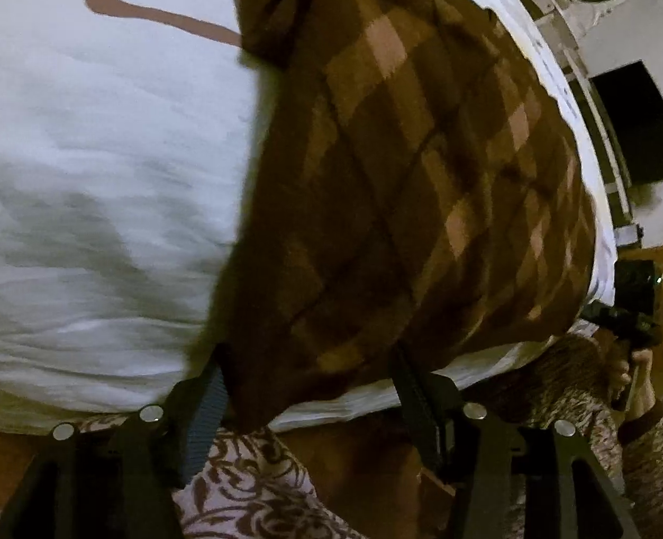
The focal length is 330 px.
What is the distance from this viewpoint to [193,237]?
0.250 ft

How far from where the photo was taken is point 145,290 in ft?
0.237

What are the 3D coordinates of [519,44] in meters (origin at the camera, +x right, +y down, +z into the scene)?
(0.345, -0.398, 0.400)

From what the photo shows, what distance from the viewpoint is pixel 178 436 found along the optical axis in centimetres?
6.8

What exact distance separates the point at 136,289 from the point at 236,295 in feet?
0.098

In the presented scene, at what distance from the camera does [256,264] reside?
0.088 metres

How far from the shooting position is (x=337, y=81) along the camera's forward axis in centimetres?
8.0

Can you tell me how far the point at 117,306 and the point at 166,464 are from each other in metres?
0.042

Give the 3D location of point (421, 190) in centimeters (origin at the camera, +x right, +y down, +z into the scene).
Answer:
(2.9, -2.5, 9.9)

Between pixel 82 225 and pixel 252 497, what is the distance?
100 millimetres

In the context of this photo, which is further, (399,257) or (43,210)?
(399,257)

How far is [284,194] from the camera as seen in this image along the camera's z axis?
0.085m

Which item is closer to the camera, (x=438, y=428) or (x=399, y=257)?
(x=438, y=428)

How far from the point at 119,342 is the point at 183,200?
0.141 ft

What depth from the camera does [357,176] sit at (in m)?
0.090

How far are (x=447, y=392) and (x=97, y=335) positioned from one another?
3.95 inches

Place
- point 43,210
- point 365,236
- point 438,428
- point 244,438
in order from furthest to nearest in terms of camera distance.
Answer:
point 244,438
point 365,236
point 438,428
point 43,210

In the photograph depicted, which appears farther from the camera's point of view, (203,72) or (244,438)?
(244,438)

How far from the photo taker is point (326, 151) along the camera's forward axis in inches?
3.33

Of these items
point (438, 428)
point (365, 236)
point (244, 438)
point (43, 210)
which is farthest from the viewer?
point (244, 438)

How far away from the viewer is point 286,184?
3.32 inches

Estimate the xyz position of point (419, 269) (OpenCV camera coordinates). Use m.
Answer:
(0.029, 0.000, 0.105)
